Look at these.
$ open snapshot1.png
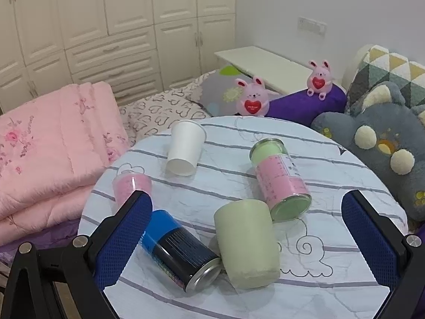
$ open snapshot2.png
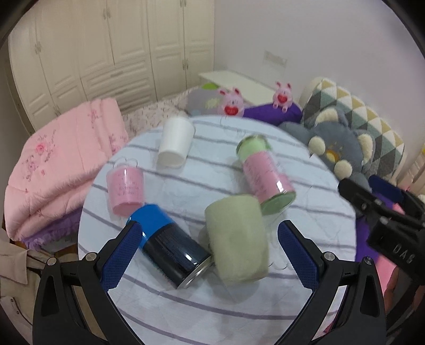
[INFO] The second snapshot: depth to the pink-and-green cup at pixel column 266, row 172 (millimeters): 239
